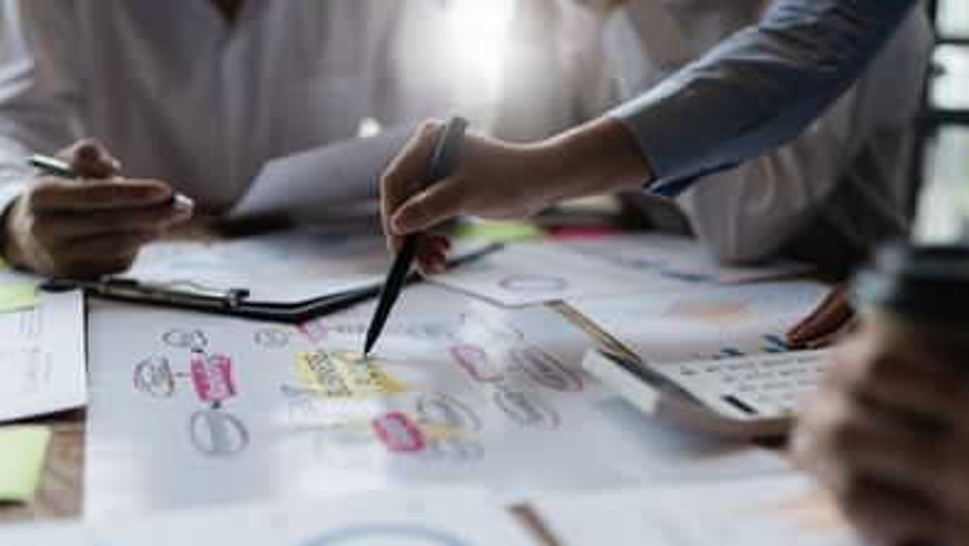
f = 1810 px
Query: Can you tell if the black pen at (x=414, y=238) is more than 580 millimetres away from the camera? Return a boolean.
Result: True
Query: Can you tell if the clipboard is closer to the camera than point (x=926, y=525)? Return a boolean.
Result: False
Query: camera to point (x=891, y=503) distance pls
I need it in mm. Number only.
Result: 717
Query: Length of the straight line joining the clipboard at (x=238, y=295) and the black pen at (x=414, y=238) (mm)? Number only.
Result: 128
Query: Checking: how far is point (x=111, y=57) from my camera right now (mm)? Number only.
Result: 1566
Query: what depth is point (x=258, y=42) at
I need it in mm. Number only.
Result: 1612
